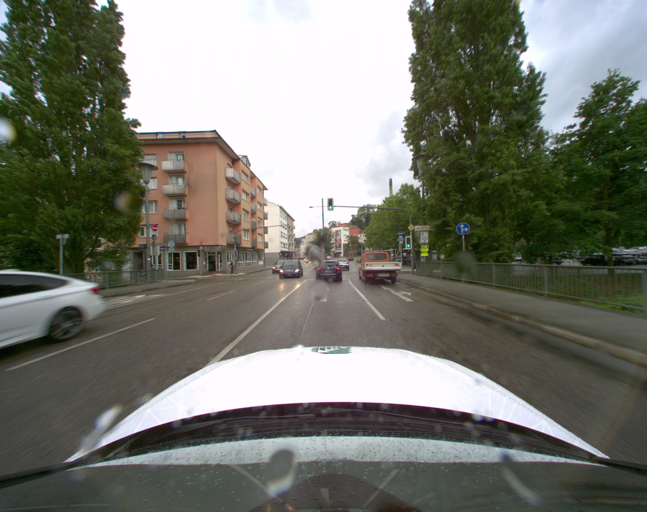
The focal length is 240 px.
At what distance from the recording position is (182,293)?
12.3 meters

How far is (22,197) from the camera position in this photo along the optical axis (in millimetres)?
16611

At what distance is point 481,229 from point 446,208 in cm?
256

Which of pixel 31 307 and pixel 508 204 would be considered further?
pixel 508 204

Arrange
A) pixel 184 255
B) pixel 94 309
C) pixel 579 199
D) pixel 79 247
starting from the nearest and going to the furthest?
pixel 94 309
pixel 79 247
pixel 579 199
pixel 184 255

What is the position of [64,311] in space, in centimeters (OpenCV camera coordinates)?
(-535, 113, 492)

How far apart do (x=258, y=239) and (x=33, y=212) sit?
28.2 metres

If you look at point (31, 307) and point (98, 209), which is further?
point (98, 209)

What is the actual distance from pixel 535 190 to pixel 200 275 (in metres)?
33.6

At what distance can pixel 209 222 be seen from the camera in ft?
96.4

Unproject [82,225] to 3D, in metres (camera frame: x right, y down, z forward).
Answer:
(-16.93, -2.00, 16.68)

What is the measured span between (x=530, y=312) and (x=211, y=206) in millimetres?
31161

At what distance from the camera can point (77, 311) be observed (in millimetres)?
5168

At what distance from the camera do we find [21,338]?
4.24m

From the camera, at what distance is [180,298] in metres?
10.3

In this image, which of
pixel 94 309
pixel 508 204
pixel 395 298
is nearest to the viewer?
pixel 94 309

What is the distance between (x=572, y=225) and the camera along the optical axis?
18995mm

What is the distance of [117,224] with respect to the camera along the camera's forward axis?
1859cm

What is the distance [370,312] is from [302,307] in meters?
2.13

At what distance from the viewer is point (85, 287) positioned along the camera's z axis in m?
5.48

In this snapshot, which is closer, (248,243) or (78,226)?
(78,226)

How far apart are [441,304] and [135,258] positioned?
117 ft

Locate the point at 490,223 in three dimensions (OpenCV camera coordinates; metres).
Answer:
(12.07, -2.27, 17.96)
